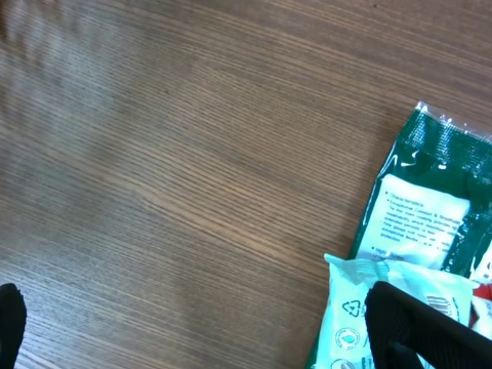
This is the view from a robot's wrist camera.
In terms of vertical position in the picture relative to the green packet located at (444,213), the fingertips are further down.
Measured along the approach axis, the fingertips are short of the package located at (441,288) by 7.0 cm.
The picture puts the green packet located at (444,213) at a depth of 19.9 cm.
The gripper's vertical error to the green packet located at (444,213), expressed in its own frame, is 3.1 cm down.
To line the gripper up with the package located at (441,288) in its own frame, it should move 13.7 cm right and 6.1 cm down.
